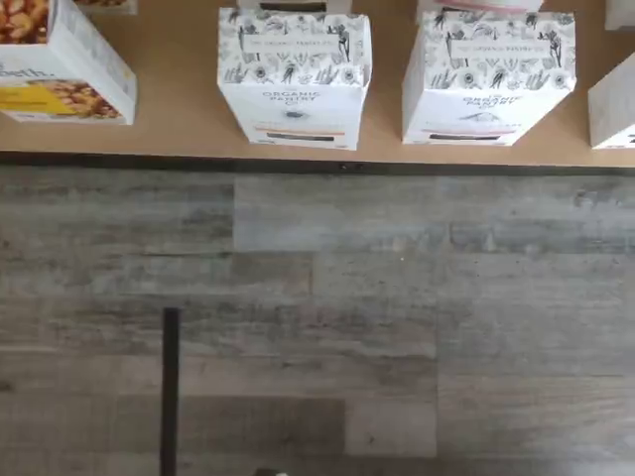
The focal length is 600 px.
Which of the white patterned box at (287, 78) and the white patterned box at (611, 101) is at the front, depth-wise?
The white patterned box at (287, 78)
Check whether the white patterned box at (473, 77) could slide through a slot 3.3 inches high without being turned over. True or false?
False
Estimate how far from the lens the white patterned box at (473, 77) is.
~18.9 inches
